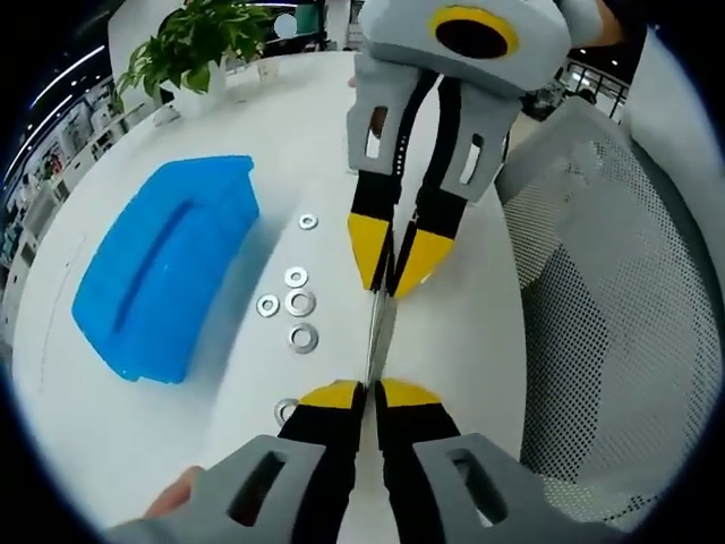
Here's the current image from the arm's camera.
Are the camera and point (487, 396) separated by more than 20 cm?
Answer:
no
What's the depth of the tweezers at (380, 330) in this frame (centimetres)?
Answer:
about 14 cm
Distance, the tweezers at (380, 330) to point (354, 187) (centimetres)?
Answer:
about 14 cm
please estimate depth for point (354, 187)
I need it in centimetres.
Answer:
about 21 cm
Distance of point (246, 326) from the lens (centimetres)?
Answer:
about 14 cm
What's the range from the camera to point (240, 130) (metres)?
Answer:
about 0.29 m
